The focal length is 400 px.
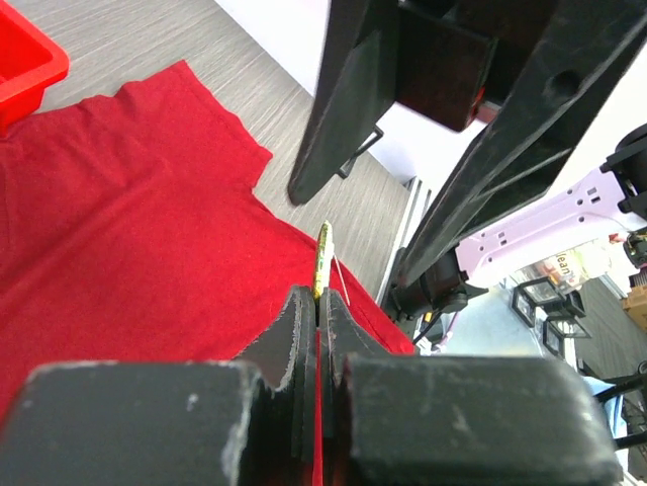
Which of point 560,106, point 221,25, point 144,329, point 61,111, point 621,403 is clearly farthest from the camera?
point 621,403

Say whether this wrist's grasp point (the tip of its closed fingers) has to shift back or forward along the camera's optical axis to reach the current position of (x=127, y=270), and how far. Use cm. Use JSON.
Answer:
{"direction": "forward", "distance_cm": 24.9}

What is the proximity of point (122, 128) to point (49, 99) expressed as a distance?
74 mm

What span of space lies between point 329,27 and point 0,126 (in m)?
0.381

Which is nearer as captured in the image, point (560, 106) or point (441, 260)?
point (560, 106)

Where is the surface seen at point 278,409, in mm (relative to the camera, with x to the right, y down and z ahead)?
(-6, 20, 48)

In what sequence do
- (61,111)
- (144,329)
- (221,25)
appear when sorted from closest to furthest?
(144,329), (61,111), (221,25)

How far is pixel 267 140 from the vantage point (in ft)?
1.990

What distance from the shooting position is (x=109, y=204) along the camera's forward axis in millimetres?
411

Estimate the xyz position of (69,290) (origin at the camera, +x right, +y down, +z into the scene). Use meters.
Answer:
(-0.233, 0.041, 0.358)

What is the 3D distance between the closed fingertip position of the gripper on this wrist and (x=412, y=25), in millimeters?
116

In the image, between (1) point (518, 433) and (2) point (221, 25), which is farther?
(2) point (221, 25)

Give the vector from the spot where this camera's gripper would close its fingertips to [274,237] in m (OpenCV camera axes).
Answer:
(-0.063, -0.029, 0.382)

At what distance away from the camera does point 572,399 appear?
3.2 cm

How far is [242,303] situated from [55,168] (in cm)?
23.7

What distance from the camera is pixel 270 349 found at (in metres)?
0.085

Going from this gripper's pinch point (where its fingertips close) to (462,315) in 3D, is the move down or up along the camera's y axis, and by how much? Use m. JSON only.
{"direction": "down", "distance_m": 0.111}

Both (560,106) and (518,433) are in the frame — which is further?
(560,106)

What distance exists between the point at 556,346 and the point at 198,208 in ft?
2.767

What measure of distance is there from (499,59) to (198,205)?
39.3 centimetres

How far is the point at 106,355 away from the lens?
35.7 centimetres

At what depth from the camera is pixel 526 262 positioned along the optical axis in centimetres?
47.3

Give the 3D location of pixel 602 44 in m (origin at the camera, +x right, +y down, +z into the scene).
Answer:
(0.074, -0.054, 0.105)

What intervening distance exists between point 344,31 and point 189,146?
407 millimetres

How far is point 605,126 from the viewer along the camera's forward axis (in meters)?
0.647

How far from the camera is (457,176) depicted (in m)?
0.134

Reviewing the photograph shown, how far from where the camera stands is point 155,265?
41.7 centimetres
